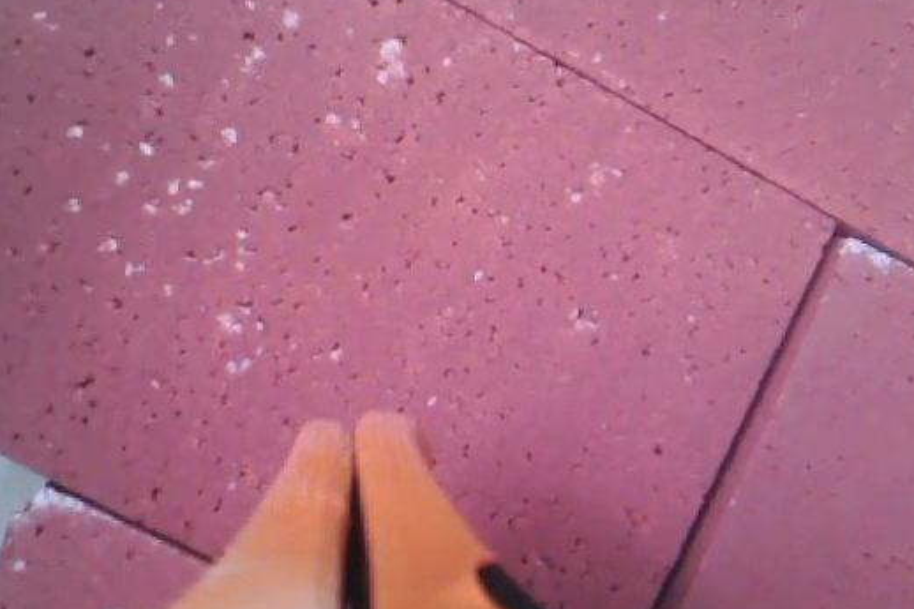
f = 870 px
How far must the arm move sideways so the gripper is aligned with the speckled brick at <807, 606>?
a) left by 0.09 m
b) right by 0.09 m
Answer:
b
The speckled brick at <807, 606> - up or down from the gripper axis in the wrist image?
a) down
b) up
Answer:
a
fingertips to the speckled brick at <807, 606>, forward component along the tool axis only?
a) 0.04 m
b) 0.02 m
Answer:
a
